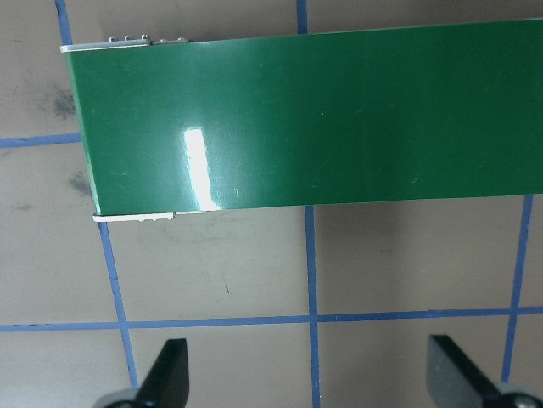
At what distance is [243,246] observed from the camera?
46.1 centimetres

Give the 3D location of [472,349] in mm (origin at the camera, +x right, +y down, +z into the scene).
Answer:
(246, 182, 488)

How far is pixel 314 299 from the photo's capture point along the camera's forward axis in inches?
18.78

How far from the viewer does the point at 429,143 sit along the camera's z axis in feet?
1.165

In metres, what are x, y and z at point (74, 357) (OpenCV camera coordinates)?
(-0.264, 0.202, 0.515)

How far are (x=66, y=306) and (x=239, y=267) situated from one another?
228 mm

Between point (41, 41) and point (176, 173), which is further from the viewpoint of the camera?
point (41, 41)

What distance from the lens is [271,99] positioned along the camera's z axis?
1.147 feet

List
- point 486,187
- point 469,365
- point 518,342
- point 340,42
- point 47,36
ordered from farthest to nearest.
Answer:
1. point 518,342
2. point 47,36
3. point 486,187
4. point 340,42
5. point 469,365

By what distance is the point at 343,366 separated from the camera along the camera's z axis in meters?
0.502

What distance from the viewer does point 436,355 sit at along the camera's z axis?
0.450 feet

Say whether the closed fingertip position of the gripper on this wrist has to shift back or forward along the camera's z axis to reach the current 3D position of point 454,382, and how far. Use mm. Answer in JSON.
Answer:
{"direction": "back", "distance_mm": 37}

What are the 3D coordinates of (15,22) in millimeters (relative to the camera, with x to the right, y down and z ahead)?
(-268, -187, 402)

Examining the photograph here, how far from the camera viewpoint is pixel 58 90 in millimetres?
420

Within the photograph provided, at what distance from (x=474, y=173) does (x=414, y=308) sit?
0.193 metres

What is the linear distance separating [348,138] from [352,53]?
0.072m

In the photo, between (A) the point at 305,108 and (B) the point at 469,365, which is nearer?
(B) the point at 469,365

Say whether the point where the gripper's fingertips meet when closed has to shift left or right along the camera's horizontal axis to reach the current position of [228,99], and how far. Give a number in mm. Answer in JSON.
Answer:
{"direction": "left", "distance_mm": 53}

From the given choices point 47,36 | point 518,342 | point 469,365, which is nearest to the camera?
point 469,365

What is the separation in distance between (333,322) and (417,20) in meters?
0.348

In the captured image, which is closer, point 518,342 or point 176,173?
point 176,173

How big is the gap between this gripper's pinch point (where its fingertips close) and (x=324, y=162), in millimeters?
225

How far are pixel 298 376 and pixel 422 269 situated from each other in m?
0.210

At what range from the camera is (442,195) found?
36.5 cm

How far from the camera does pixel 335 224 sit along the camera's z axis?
0.449 m

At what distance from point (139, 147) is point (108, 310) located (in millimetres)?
242

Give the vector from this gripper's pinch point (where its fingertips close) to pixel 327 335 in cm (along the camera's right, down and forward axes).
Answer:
(5.3, 10.6, 33.0)
